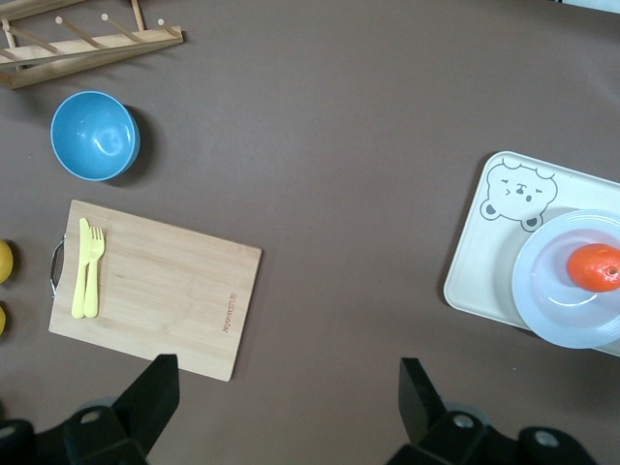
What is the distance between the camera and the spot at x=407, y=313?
Looks like 63.0cm.

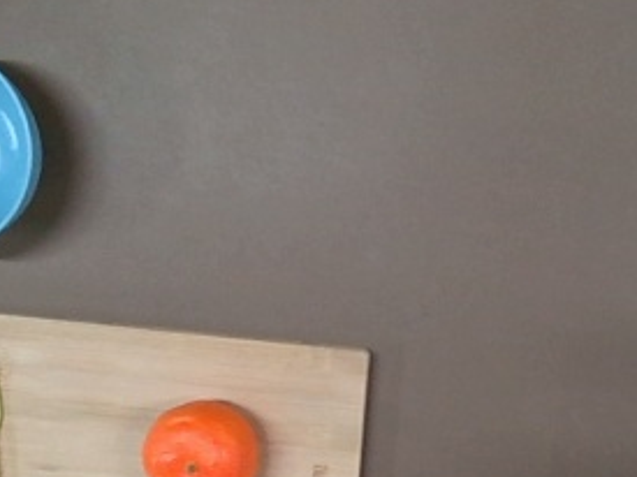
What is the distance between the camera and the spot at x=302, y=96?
Looks like 63.3cm.

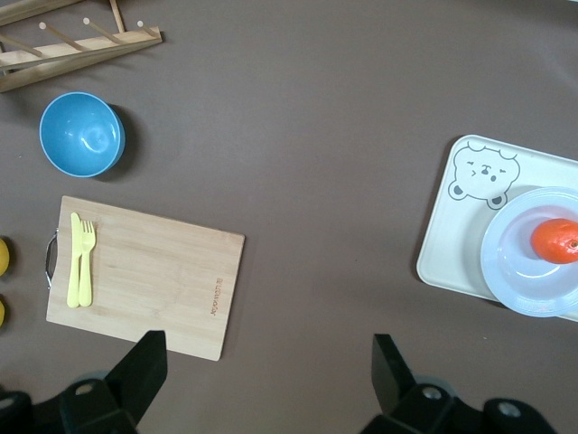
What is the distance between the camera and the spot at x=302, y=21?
Looks like 57.9cm.

